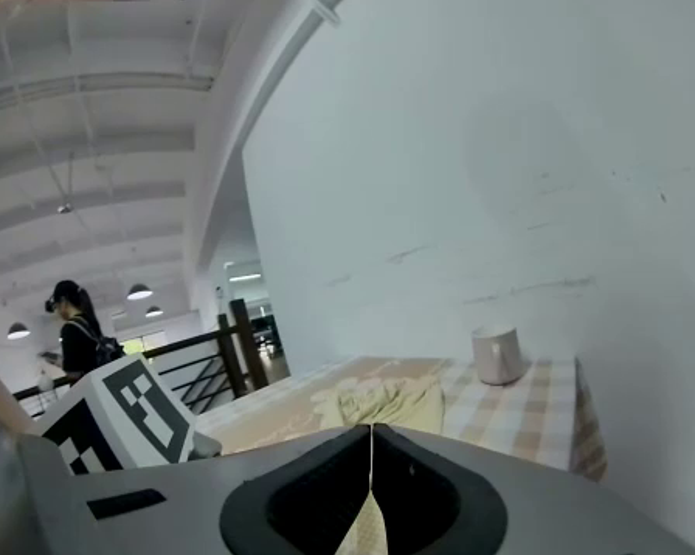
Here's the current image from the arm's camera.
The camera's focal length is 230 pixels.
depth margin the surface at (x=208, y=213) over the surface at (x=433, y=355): 173.4 cm
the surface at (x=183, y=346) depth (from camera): 194.2 cm
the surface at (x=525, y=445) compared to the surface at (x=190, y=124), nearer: the surface at (x=525, y=445)
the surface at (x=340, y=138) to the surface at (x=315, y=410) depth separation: 29.3 cm
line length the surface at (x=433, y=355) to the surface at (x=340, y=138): 73.6 cm
